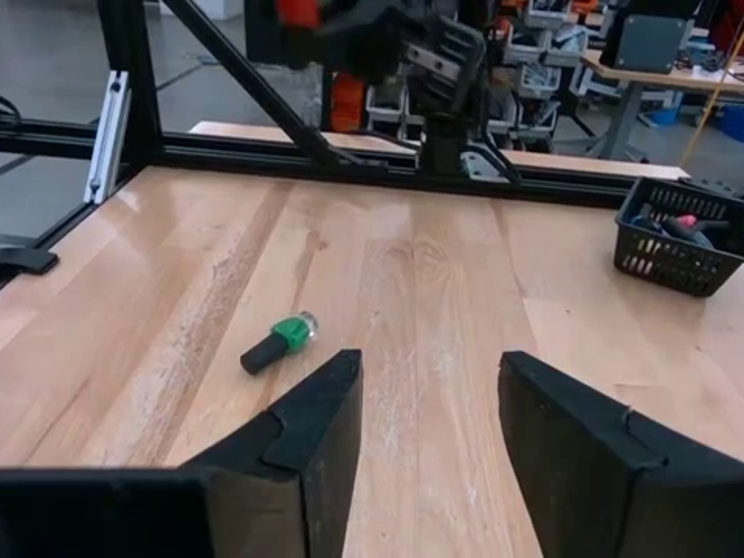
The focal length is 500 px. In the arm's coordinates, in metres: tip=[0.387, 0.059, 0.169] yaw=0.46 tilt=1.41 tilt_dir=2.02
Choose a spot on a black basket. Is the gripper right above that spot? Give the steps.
Black basket: at (692, 268)
Going straight down, the gripper lands: below the image
Gap right in the image ~ 0.272 m
Gap up in the image ~ 0.304 m
Image right, in the arm's axes = (cos(yaw), sin(yaw)) = (cos(0.46), sin(0.46)) = (0.896, 0.444)
Image up, in the arm's axes = (-sin(yaw), cos(yaw)) = (-0.444, 0.896)
Move = gap right * image right + gap up * image up = 0.272 * (0.896, 0.444) + 0.304 * (-0.444, 0.896) = (0.109, 0.393) m
New position = tip + move = (0.387, 0.059) + (0.109, 0.393) = (0.496, 0.452) m
Distance to move = sqrt(0.109**2 + 0.393**2) = 0.408 m
Lined up (within 0.02 m)? 0.408 >= 0.02, so no
